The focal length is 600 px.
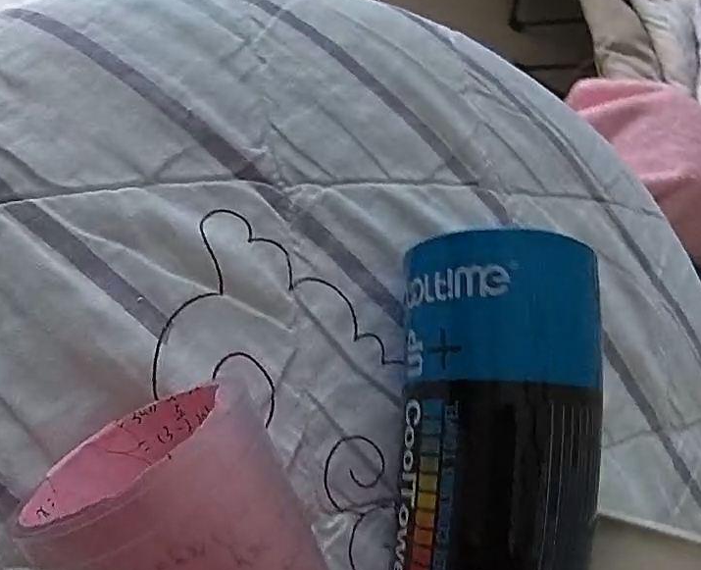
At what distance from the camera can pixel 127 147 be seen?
7.17 inches

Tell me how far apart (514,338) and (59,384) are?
0.416 feet

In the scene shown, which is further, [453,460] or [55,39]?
[55,39]

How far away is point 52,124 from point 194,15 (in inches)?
2.83

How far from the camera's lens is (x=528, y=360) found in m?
0.158

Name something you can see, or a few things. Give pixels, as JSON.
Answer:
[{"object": "pink-lined clear cup", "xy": [192, 545]}]

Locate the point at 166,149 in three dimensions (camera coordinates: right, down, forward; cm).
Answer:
(-5.7, -4.5, 18.8)

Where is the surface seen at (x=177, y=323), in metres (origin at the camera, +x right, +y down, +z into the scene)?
(-0.051, 0.011, 0.174)

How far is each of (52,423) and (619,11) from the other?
1.263 m

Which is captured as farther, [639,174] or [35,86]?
[639,174]

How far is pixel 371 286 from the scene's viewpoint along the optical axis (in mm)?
207

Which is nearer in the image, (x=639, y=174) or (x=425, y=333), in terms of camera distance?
(x=425, y=333)

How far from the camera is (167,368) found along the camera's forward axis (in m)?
0.168

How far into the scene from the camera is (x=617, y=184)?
0.289 meters

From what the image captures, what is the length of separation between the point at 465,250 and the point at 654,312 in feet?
0.535

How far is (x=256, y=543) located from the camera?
11.6 cm

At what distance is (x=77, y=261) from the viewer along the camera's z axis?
0.542 feet

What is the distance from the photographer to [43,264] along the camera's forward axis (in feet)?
0.525
